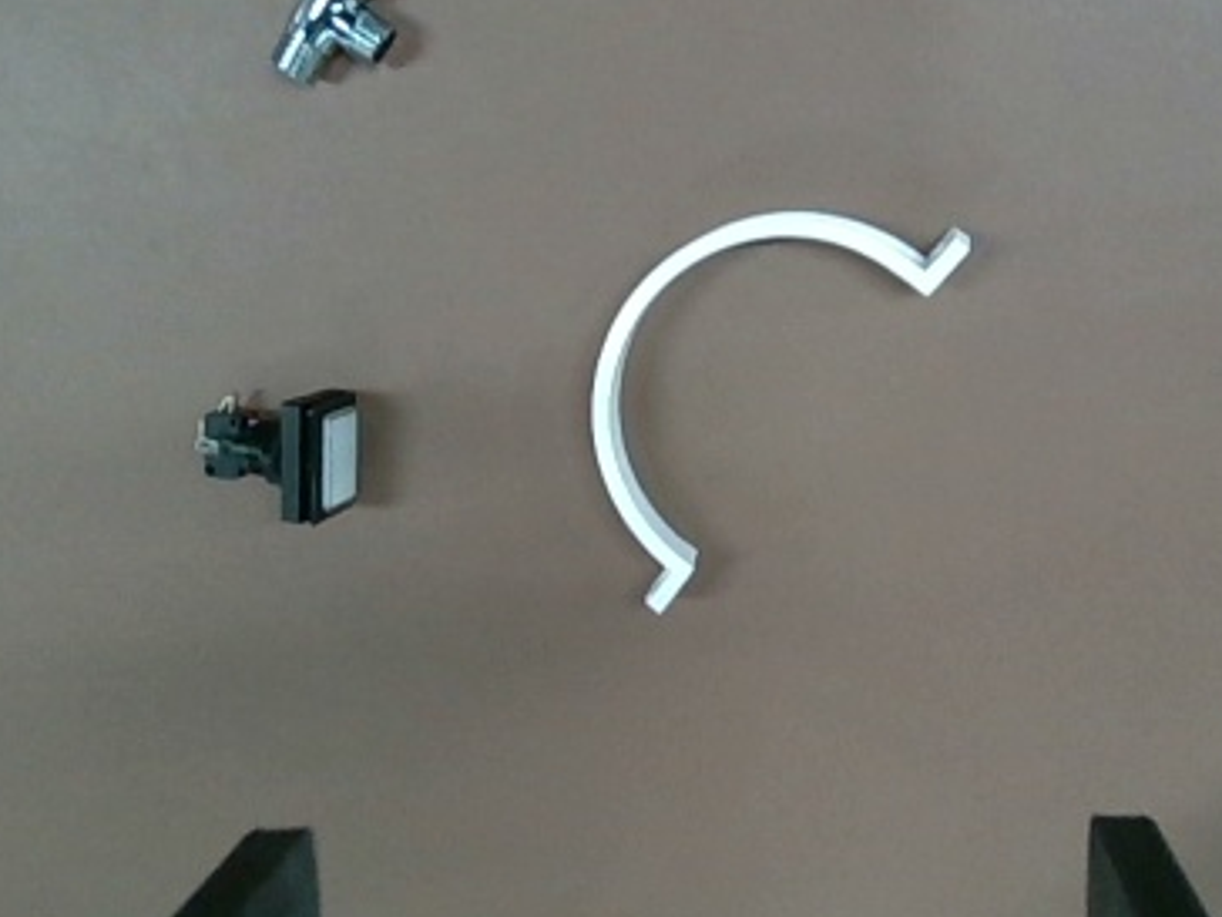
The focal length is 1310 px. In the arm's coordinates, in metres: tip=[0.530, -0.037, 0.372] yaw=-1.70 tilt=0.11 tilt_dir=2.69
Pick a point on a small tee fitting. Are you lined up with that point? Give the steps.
Small tee fitting: pixel (334, 8)
Where the gripper would land: (800, 329)
Offset right in the image ≈ -0.180 m
Offset up in the image ≈ 0.132 m
Image right, in the arm's axes = (cos(yaw), sin(yaw)) = (cos(-1.70), sin(-1.70)) = (-0.129, -0.992)
Image up, in the arm's axes = (-sin(yaw), cos(yaw)) = (0.992, -0.129)
Move = offset right × image right + offset up × image up = -0.180 × (-0.129, -0.992) + 0.132 × (0.992, -0.129) = (0.154, 0.162) m
Target = tip + move = (0.530, -0.037) + (0.154, 0.162) = (0.684, 0.125) m
Length of the move = √(0.154² + 0.162²) = 0.224 m
Lined up (within 0.02 m)? 0.224 ≥ 0.02, so no
